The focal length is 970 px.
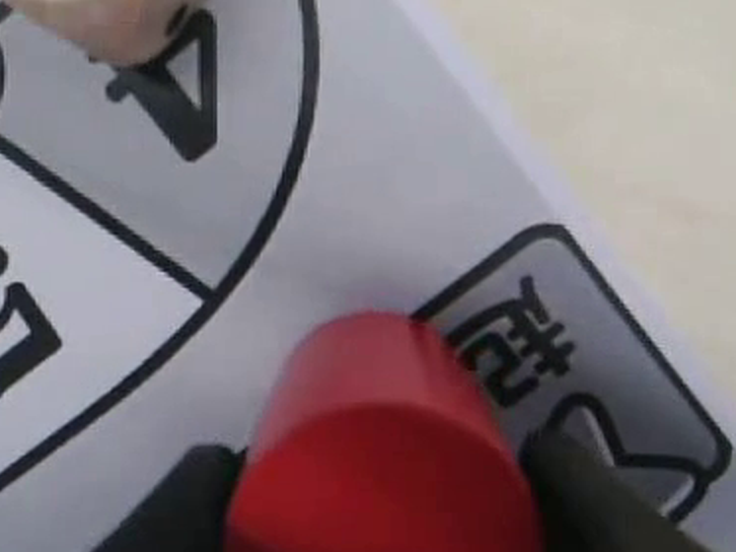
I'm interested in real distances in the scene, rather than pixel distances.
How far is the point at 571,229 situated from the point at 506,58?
0.03 meters

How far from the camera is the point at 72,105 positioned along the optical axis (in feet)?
0.49

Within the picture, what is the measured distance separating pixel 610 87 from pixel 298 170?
49 mm

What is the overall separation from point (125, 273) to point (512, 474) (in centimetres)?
7.9

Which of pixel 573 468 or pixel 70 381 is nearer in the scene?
pixel 573 468

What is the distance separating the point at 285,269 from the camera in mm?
153

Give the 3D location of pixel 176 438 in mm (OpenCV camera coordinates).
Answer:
(-31, 26, 156)

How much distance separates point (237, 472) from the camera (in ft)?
0.36

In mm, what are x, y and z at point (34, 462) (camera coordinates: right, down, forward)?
(-54, 30, 157)

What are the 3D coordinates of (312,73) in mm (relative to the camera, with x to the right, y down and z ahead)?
(-8, -31, 149)

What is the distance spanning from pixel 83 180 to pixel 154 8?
0.04 metres

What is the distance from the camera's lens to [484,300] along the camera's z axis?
153mm

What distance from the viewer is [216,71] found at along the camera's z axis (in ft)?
0.49

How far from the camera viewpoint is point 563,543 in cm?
9.6

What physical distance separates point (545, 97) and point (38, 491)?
102mm

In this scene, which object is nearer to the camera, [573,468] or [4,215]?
[573,468]

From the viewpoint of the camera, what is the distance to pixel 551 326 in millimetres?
153

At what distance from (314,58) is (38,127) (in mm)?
44

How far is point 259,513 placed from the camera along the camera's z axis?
0.320 feet

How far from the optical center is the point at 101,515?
0.519ft

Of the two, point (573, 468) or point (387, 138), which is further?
point (387, 138)
